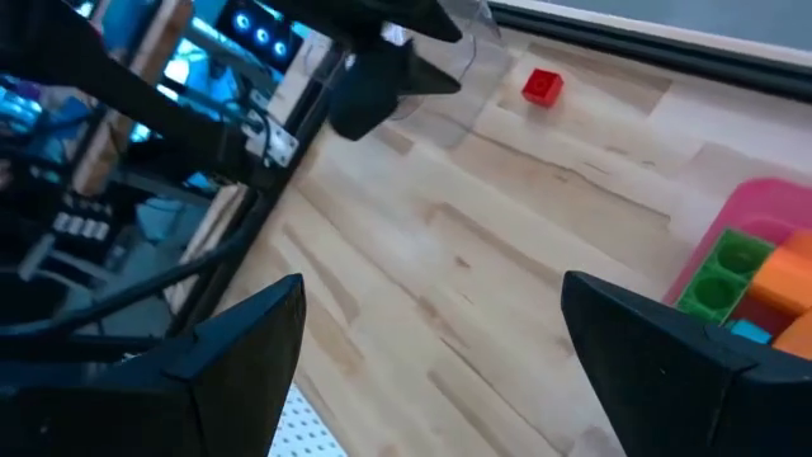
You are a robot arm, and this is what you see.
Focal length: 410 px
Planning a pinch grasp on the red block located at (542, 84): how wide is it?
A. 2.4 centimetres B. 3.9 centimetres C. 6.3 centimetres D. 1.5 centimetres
B
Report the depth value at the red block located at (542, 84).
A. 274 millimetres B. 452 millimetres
B
